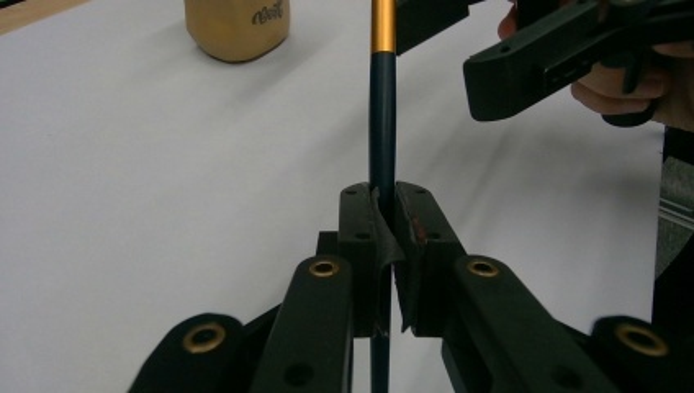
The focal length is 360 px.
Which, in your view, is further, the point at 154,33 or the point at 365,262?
the point at 154,33

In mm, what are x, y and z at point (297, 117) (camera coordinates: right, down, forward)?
(-36, -58, 256)

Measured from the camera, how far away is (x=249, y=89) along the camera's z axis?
0.894 ft

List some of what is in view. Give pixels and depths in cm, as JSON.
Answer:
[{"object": "dark handle", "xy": [382, 123], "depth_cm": 9.0}]

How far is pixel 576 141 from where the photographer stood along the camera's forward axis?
0.257 meters

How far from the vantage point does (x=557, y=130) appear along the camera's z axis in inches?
10.38

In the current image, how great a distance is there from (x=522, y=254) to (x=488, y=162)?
0.228 ft

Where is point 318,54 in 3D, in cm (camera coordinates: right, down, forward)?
(-2.5, -12.3, 30.7)

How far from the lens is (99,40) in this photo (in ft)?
1.000

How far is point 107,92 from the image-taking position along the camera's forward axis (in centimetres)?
26.2

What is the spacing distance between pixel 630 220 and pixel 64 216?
331mm

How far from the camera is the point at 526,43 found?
112 millimetres

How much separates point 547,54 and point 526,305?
94 millimetres

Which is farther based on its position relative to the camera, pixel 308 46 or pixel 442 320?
pixel 308 46

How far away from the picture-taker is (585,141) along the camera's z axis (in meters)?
0.258

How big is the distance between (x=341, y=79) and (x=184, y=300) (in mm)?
200

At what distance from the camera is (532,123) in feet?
0.878

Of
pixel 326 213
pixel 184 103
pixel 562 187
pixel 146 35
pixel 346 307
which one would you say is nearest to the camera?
pixel 346 307
